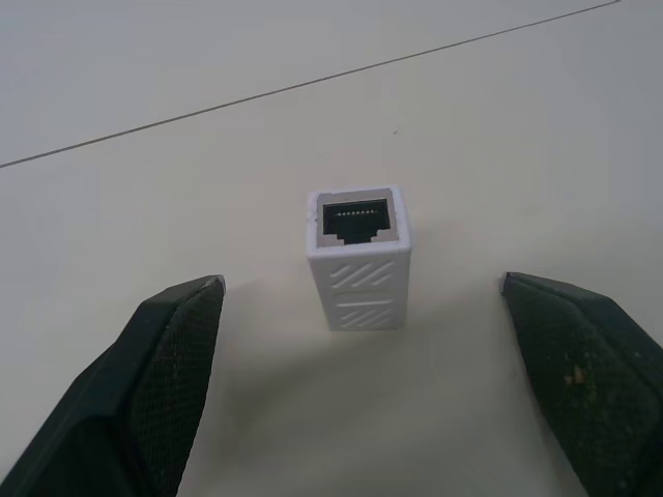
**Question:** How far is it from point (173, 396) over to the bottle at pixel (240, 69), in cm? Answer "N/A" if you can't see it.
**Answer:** N/A

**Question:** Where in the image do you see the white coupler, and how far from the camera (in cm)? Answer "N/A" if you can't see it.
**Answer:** (359, 256), 8.4 centimetres

